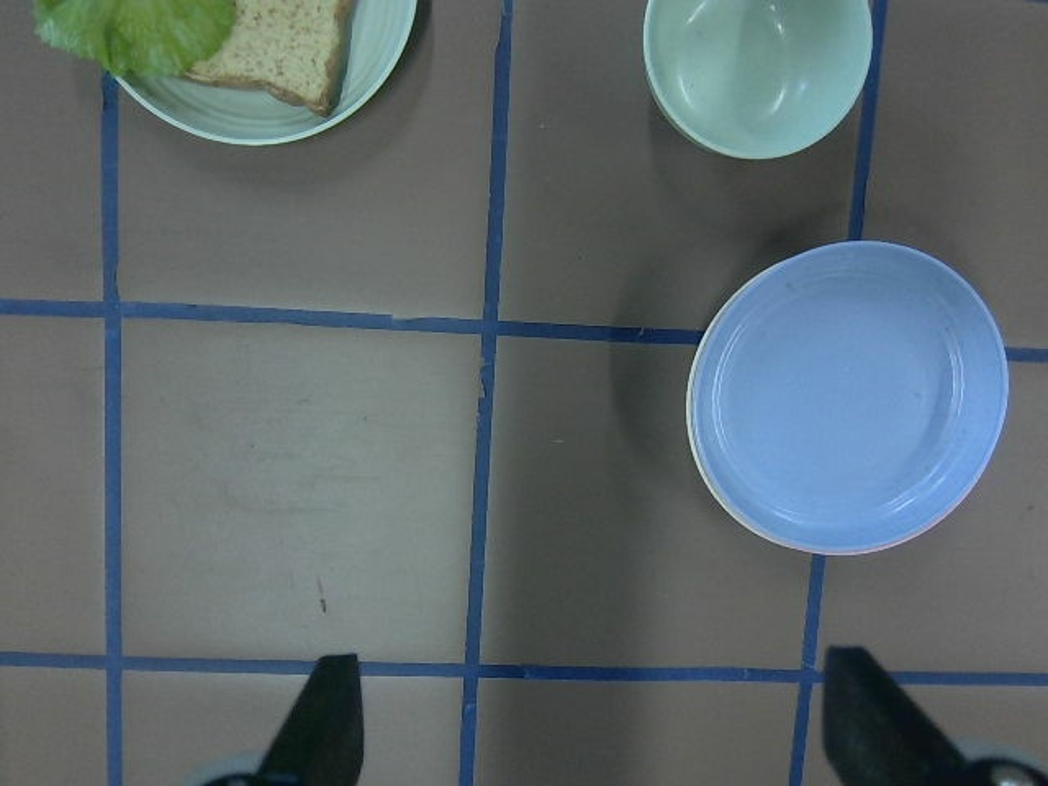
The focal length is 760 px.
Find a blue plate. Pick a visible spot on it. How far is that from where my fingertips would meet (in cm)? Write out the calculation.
Where the fingertips would meet: pixel (587, 668), depth ~ 16.0 cm
Blue plate: pixel (849, 380), depth ~ 51.6 cm
Forward = object depth - fingertip depth = 51.6 - 16.0 = 35.6 cm
Right of the fingertips ~ 20.5 cm
Down from the fingertips ~ -6.8 cm
Distance = sqrt(forward**2 + right**2 + down**2) = sqrt(35.6**2 + 20.5**2 + (-6.8)**2) = 41.6 cm
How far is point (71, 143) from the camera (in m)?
0.477
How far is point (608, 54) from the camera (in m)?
0.491
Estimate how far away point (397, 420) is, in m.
0.511
